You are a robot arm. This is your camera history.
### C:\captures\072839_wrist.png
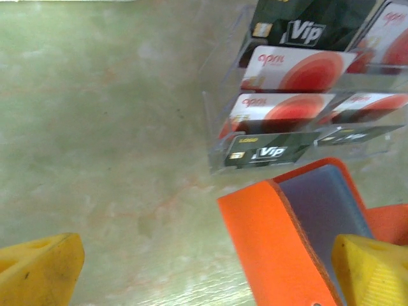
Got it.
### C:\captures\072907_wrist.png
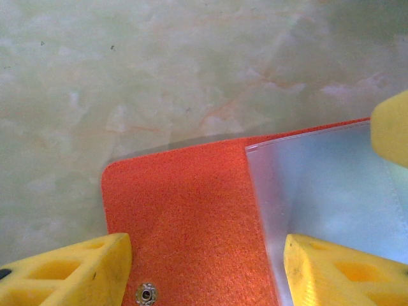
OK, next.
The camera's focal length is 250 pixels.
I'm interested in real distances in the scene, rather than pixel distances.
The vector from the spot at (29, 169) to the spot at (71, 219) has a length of 2.5 cm.
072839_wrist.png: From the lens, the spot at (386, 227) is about 11.4 cm away.
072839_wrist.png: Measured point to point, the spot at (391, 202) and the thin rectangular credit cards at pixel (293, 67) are 24.3 cm apart.
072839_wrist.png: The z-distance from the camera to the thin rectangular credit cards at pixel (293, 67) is 17.9 cm.
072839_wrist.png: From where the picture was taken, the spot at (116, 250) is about 20.1 cm away.
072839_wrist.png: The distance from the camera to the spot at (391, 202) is 30.5 cm.
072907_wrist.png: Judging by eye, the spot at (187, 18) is 12.1 cm from the camera.
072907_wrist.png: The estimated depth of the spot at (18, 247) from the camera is 9.0 cm.
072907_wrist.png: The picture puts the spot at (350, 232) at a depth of 10.5 cm.
